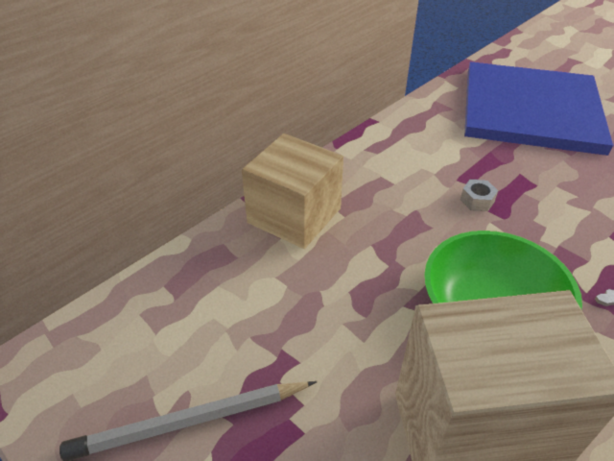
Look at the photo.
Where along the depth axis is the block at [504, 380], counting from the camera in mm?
184 millimeters
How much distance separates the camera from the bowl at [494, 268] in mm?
307 millimeters
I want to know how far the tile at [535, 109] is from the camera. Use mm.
417 millimeters
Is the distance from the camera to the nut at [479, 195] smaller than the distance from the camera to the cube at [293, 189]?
No
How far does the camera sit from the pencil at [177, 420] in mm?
239 millimeters
